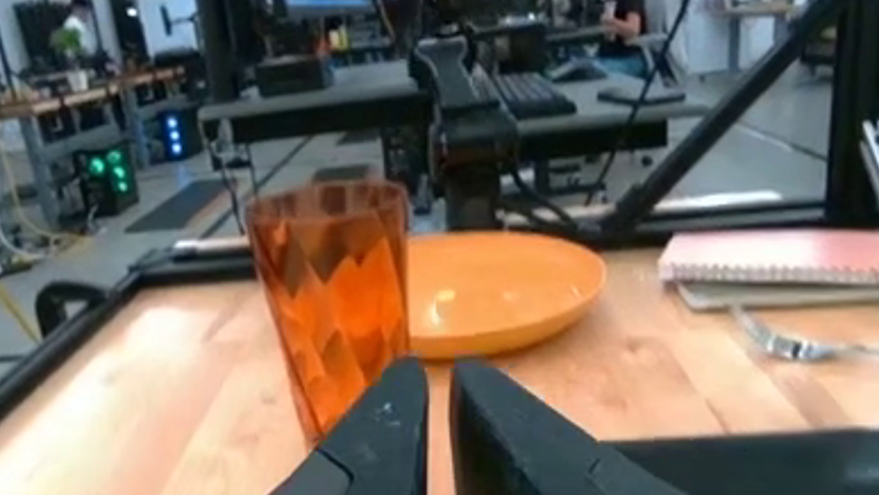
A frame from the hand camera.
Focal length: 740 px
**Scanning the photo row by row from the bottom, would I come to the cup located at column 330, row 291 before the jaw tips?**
Nope

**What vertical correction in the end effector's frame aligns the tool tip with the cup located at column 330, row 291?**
Down by 7.9 centimetres

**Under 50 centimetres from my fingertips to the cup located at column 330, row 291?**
Yep

